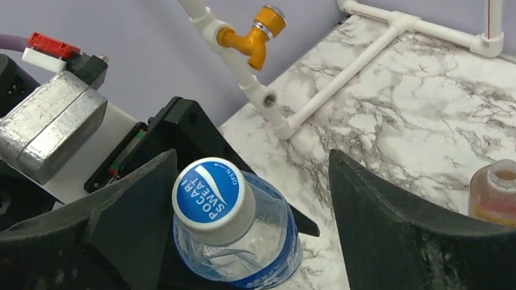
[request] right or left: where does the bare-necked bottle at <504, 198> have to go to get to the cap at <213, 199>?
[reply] left
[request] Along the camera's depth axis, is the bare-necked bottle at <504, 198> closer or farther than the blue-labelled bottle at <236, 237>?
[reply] farther
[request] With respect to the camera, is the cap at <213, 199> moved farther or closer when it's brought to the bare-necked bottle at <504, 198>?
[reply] farther
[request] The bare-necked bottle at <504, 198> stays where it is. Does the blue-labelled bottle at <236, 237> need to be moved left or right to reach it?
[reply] right
